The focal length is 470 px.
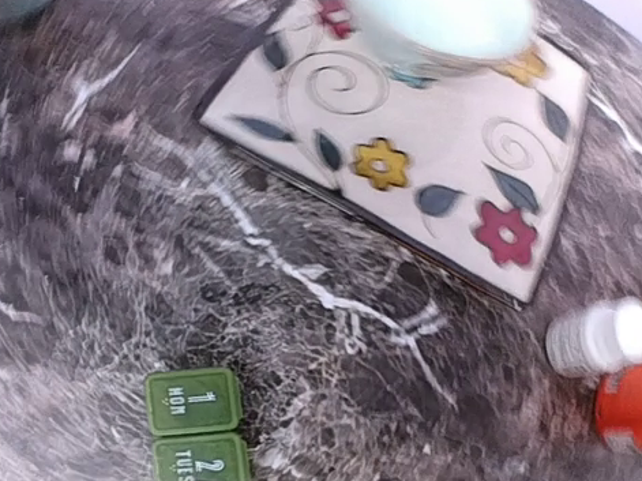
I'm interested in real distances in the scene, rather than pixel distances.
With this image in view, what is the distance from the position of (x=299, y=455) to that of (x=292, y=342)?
56 millimetres

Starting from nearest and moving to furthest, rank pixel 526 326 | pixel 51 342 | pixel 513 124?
pixel 51 342 < pixel 526 326 < pixel 513 124

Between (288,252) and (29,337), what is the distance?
0.144 m

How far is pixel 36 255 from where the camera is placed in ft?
0.714

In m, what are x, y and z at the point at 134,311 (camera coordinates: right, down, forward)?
(-0.093, 0.035, 0.218)

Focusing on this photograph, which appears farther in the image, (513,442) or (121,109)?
(121,109)

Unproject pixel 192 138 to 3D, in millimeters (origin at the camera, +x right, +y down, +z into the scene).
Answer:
(-72, -58, 252)

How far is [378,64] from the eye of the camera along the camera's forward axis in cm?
27.7

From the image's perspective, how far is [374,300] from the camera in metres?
0.238

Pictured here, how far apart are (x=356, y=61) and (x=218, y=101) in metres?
0.091

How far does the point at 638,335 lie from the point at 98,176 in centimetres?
29.4

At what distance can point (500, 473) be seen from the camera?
0.218 metres

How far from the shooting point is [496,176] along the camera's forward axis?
0.263 meters

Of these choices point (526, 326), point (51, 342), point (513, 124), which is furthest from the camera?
point (513, 124)

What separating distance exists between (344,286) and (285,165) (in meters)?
0.069

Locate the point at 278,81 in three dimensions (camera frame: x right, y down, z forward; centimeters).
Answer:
(-2.4, -9.2, 25.9)

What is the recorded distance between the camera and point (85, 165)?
0.780ft

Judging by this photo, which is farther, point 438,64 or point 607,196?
point 607,196

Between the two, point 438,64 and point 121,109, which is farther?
point 121,109

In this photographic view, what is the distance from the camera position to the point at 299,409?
215mm

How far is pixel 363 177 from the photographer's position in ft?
0.805

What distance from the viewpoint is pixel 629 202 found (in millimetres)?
291

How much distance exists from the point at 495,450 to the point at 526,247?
113mm
